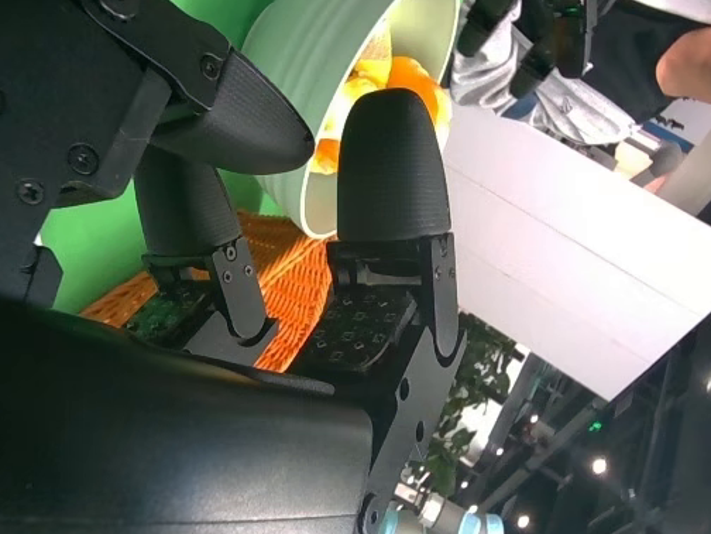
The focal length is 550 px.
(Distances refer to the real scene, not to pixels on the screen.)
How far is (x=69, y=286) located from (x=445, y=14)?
0.978ft

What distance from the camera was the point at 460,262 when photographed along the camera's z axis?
2.788 metres

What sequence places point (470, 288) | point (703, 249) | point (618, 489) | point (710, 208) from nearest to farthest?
point (703, 249), point (470, 288), point (618, 489), point (710, 208)

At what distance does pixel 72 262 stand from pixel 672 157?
102.64 inches

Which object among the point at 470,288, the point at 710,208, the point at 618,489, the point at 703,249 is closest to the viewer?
the point at 703,249

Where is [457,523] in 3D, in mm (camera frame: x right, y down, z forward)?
(234, 586, 1221)

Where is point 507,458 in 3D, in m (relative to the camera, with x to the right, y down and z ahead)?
(1.599, 2.016, 5.638)

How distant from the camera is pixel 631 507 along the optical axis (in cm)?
399.9

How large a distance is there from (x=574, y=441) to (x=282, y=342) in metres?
5.454

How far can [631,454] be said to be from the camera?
4.462 m

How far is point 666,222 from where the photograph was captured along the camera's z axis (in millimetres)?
2223

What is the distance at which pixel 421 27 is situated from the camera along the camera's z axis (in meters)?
0.390

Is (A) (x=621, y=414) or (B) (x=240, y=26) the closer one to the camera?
(B) (x=240, y=26)

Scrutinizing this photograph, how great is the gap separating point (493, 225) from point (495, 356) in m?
2.165

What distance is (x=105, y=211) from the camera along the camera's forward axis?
12.82 inches

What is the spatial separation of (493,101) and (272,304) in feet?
2.249

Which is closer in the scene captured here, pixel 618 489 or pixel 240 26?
pixel 240 26

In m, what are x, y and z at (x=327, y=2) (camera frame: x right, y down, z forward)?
(-0.015, -0.142, 0.299)

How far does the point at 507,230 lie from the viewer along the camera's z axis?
257.8 centimetres

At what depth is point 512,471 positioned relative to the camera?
563.4cm

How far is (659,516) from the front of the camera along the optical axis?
3.740 metres

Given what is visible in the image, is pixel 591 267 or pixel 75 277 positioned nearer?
pixel 75 277

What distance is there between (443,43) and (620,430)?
5.227 m
